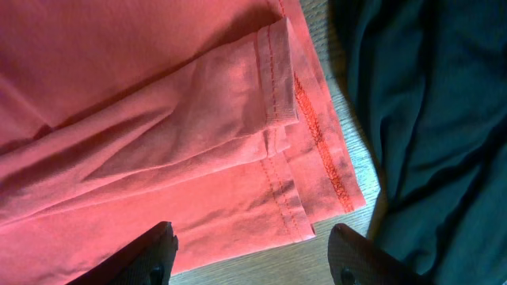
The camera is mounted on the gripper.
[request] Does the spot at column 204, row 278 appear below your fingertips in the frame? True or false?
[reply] True.
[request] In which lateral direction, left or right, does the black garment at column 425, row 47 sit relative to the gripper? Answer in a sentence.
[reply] To center on the black garment at column 425, row 47, the arm must translate right.
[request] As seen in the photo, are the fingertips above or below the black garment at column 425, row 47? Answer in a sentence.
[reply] The fingertips appear below the black garment at column 425, row 47 in the photo.
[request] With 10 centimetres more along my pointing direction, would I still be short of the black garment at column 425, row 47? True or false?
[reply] False.
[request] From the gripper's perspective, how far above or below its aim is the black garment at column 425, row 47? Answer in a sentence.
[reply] The up/down move of the end effector in its own frame that lines it up with the black garment at column 425, row 47 is 6.2 centimetres up.
